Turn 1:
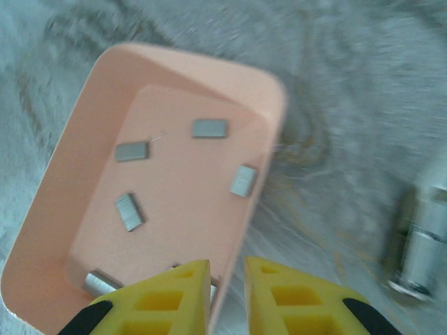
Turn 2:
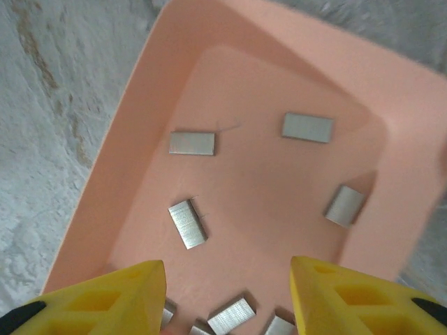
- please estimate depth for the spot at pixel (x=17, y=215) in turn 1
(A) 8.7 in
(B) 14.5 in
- A
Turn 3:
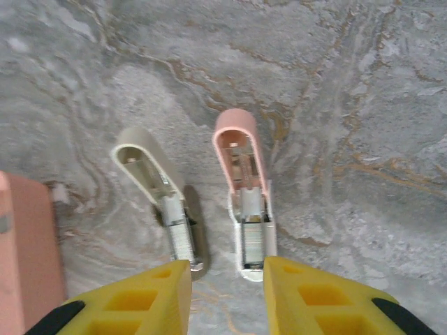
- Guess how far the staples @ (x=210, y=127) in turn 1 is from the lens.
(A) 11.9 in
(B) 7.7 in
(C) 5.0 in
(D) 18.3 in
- B
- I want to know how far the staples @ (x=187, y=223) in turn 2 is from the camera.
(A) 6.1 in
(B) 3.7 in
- A
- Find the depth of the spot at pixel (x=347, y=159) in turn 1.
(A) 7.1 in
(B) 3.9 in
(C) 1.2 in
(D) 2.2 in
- A
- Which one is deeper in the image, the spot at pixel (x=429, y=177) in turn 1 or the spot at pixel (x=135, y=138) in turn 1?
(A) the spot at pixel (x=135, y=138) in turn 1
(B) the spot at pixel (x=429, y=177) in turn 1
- A
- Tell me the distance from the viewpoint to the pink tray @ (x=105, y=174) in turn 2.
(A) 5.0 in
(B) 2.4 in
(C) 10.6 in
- A
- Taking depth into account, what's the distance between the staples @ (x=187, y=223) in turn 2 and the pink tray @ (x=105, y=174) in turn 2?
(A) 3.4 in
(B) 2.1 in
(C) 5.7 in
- B
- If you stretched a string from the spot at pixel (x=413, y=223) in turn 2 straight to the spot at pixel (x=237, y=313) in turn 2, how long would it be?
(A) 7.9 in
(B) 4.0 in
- B
